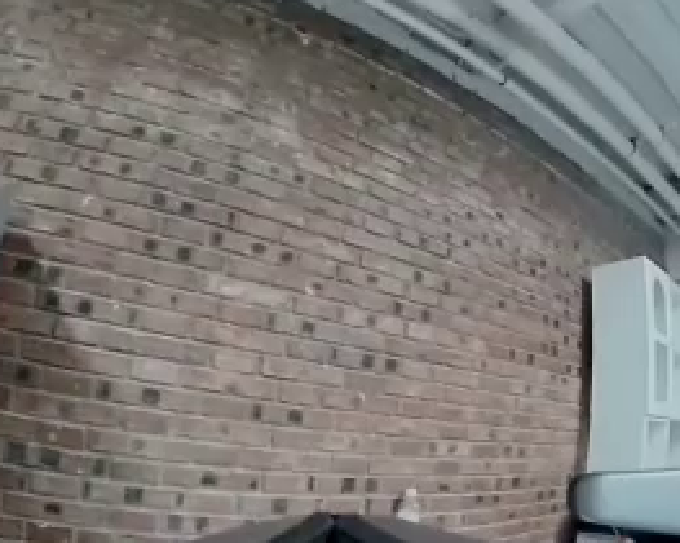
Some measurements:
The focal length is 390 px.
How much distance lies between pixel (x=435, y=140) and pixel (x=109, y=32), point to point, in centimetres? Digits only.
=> 110.8
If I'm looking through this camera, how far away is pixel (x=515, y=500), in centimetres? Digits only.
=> 122.0
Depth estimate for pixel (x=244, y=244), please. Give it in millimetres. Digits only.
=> 983
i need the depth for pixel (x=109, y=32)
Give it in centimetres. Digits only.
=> 94.5
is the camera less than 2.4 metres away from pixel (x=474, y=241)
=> yes
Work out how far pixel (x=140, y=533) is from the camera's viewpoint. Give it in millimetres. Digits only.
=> 695
